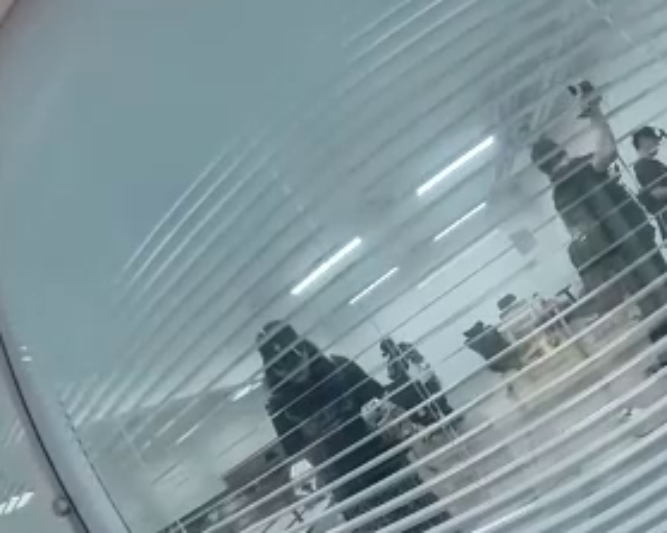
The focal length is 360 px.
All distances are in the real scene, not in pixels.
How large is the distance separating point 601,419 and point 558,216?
0.157 m

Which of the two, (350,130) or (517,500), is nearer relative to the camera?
(517,500)

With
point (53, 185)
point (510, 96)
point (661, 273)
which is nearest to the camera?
point (661, 273)

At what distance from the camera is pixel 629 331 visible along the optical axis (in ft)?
0.720

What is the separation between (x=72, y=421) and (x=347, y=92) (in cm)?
53.0

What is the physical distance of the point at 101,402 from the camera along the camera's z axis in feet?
1.296

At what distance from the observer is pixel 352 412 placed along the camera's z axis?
28.9 centimetres

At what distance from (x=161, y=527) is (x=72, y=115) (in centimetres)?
58.5

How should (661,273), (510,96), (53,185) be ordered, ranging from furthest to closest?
(53,185) → (510,96) → (661,273)

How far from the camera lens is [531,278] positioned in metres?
0.253

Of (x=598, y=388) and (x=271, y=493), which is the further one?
(x=271, y=493)

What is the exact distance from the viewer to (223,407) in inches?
13.04

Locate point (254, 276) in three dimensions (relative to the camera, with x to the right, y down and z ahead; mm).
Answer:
(-73, 7, 337)

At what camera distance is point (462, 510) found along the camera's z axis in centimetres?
23.7

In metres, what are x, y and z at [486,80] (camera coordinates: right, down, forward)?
(0.122, -0.160, 0.287)

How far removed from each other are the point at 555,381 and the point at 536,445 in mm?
53

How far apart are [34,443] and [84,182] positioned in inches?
15.95

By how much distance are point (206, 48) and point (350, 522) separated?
0.522 m

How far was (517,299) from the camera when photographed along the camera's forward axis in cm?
25.4

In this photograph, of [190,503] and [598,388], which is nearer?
[598,388]

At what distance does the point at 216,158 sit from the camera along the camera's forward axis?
37.0 cm

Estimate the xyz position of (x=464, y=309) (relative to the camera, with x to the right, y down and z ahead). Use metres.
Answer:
(0.101, 0.030, 0.267)

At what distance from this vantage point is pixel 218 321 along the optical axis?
0.345 metres
